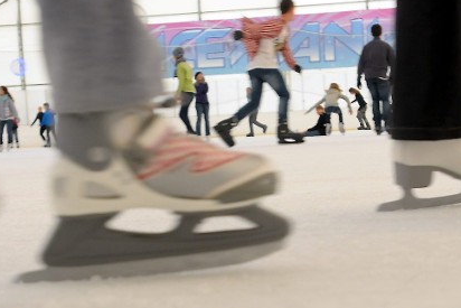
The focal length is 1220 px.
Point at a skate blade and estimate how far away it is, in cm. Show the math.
Pixel: (153, 266)
Edges: (15, 281), (281, 248)
Apparent size = sqrt((281 - 15)^2 + (281 - 248)^2) = 268 px
Physical size ≈ 29.6 cm
Distance from the camera = focal length * physical size / apparent size = 1220 * 29.6 / 268 = 134.7 cm
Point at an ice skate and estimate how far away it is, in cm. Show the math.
Pixel: (159, 187)
Edges: (18, 279), (275, 185)
Apparent size = sqrt((275 - 18)^2 + (279 - 185)^2) = 274 px
Physical size ≈ 30.4 cm
Distance from the camera = focal length * physical size / apparent size = 1220 * 30.4 / 274 = 135.4 cm
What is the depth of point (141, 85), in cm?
136.3
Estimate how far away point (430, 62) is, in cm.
152.7
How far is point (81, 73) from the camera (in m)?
1.356
